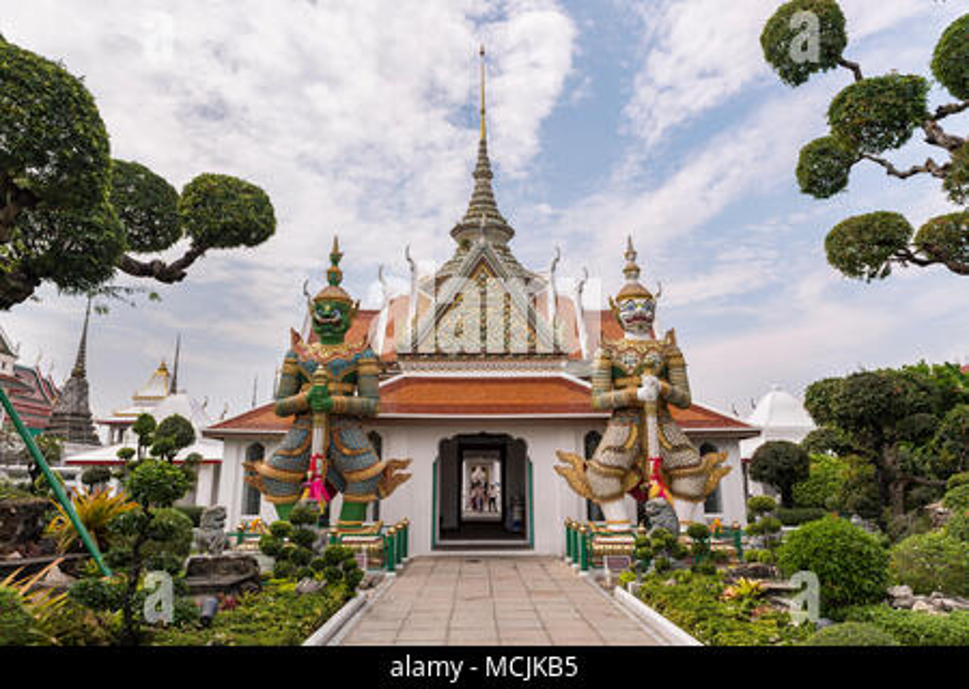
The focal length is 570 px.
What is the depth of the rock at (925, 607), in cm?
618.9
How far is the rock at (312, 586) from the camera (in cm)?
685.9
